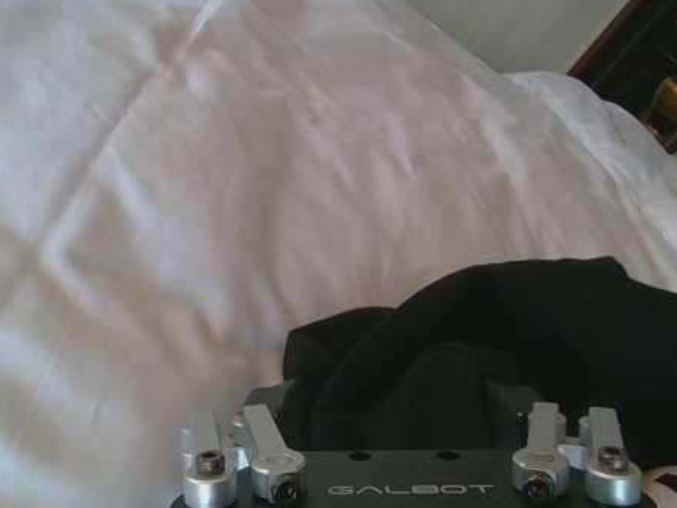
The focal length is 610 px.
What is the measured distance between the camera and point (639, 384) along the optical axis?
0.297 metres

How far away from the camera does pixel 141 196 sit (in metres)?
0.289

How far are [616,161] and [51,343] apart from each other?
3.935 ft

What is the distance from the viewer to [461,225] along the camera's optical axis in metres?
0.510

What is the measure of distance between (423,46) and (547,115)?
0.435m

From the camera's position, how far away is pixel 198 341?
0.247 meters

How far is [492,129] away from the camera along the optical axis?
0.829m

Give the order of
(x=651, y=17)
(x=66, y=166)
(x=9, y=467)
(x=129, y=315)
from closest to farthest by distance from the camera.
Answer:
(x=9, y=467)
(x=129, y=315)
(x=66, y=166)
(x=651, y=17)

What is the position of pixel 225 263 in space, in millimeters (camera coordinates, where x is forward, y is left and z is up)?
(295, 54, -5)

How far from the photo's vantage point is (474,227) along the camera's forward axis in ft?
1.712

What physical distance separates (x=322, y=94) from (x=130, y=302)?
36.3 centimetres

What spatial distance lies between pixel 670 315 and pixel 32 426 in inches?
11.81

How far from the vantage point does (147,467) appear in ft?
0.624

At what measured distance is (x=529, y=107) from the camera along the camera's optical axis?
122.7 cm

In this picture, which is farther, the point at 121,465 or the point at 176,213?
the point at 176,213

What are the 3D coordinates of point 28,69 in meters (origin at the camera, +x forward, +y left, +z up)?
(0.315, 0.159, 0.095)

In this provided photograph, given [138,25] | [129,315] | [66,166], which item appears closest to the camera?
[129,315]

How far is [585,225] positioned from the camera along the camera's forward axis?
71.8 centimetres

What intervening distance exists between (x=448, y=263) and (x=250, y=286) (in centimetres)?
19.3

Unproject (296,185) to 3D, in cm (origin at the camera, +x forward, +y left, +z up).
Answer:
(39.5, 2.7, 4.4)

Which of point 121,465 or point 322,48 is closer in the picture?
point 121,465

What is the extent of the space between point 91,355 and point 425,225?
306 mm

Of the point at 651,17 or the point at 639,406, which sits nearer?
the point at 639,406
